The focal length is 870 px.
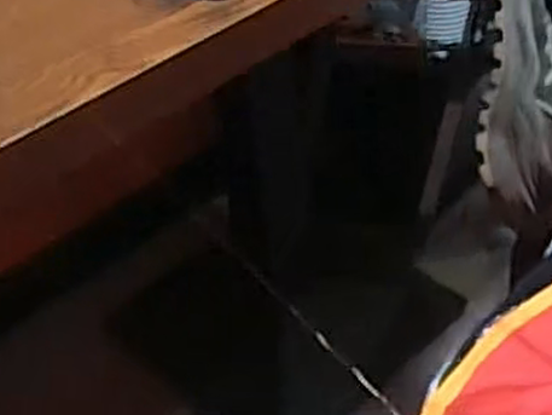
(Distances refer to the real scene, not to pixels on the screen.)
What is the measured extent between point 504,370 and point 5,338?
99.7 centimetres

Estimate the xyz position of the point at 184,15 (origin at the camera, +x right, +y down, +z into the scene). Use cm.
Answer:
(-6.0, -12.7, 56.5)

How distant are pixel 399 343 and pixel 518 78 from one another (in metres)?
0.55

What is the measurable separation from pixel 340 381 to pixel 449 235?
30.3cm

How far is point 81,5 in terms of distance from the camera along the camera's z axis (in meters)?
0.59

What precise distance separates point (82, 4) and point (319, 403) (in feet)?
2.50

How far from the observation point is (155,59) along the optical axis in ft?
1.69

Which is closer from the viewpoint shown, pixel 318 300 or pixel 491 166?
pixel 491 166

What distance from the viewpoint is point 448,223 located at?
1.35 m

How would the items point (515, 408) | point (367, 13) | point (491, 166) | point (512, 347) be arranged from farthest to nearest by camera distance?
1. point (367, 13)
2. point (491, 166)
3. point (512, 347)
4. point (515, 408)

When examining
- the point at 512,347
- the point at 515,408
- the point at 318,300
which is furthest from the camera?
the point at 318,300

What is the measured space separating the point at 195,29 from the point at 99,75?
0.07 metres

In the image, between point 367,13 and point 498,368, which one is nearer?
point 498,368

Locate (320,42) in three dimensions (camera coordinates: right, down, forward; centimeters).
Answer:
(5.8, -21.4, 112.5)

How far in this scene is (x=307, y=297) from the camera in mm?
1177

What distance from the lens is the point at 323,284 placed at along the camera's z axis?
3.897 feet

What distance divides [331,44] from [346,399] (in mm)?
490

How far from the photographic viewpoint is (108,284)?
4.512 feet

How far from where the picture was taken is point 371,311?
1196 millimetres

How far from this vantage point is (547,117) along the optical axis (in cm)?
68.3

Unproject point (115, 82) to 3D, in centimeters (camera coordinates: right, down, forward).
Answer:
(-9.4, -7.3, 50.0)

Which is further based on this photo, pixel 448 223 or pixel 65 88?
pixel 448 223

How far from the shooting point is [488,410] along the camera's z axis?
0.46 metres
